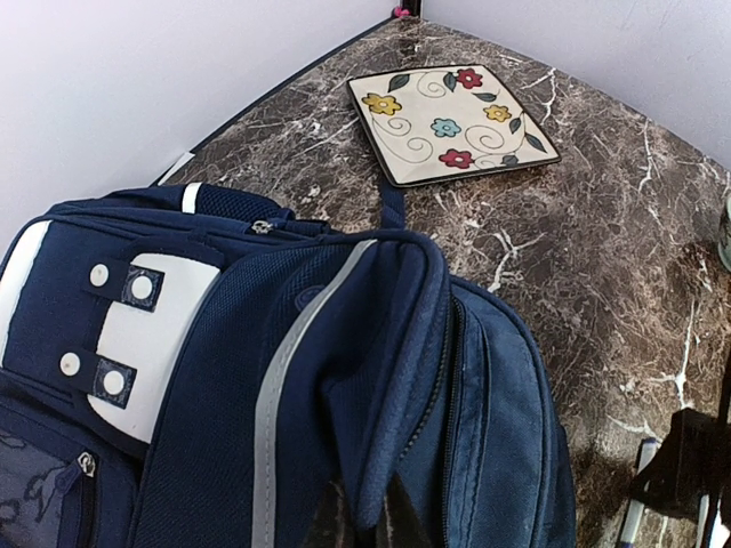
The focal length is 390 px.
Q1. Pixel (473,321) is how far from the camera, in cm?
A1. Somewhere near 17.8 cm.

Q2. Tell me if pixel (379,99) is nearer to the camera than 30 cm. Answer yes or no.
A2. no

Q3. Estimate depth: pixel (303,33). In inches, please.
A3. 19.9 in.

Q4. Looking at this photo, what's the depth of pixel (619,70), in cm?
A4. It's 50.4 cm away.

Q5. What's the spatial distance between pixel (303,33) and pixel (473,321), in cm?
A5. They're about 52.0 cm apart.

